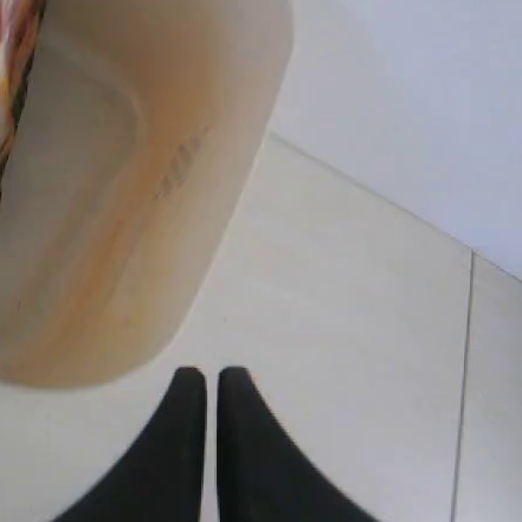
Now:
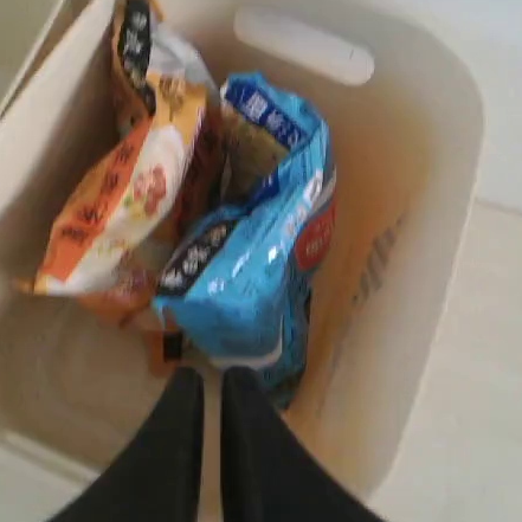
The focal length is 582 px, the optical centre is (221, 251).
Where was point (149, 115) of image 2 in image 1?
out of view
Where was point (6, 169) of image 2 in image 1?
out of view
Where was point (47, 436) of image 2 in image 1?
out of view
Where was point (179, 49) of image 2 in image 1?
out of view
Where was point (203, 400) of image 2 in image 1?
on the gripper
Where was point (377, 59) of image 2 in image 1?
out of view
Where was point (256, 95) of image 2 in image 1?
out of view
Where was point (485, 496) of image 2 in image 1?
hidden
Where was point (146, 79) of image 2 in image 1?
out of view
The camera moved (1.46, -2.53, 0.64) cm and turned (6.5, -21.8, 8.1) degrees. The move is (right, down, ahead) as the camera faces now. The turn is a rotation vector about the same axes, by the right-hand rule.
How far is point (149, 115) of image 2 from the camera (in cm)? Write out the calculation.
Same point in image 1: out of view, so can't triangulate
Estimated depth ~ 24.6 cm
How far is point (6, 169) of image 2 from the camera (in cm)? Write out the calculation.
Same point in image 1: out of view, so can't triangulate
Estimated depth ~ 22.7 cm
